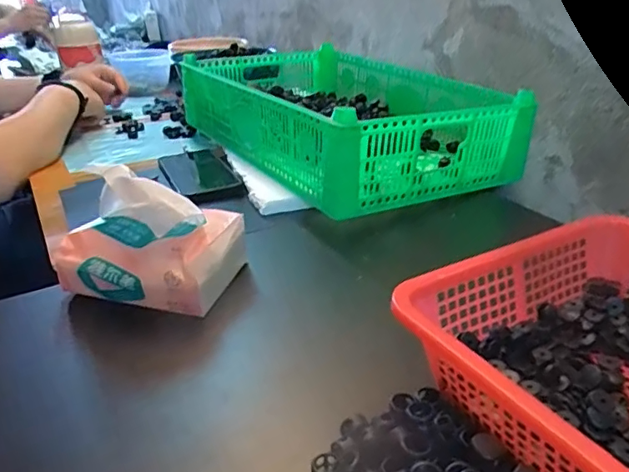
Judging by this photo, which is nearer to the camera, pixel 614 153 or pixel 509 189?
pixel 614 153

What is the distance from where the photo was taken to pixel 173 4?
1.91 meters

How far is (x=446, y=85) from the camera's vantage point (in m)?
0.74

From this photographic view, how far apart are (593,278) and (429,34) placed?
21.86 inches

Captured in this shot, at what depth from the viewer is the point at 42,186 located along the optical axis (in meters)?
0.77

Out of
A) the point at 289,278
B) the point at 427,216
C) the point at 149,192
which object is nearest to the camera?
the point at 149,192

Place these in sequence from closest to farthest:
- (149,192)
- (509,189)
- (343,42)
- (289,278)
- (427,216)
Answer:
(149,192) < (289,278) < (427,216) < (509,189) < (343,42)

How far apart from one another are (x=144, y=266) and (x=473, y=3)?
0.59 m

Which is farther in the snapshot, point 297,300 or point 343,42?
point 343,42

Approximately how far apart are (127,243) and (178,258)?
0.171 feet

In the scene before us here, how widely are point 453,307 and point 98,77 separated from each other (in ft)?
2.87

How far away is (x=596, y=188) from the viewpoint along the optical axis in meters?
0.64

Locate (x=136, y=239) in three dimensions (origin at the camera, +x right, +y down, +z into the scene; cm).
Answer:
(-14.6, 0.3, 43.5)

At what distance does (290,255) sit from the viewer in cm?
50.3

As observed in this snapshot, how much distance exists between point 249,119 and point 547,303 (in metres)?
0.47

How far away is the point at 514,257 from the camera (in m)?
0.36

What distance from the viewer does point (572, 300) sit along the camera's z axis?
0.40 m

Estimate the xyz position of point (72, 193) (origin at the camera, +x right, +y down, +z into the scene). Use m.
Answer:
(-0.304, -0.054, 0.666)

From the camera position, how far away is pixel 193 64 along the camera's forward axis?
0.83 meters

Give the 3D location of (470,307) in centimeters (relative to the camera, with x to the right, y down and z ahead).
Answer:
(10.4, 4.8, 35.3)

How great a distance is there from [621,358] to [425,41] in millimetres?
625

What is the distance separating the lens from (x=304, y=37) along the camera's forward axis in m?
1.16

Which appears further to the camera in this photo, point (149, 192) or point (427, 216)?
point (427, 216)
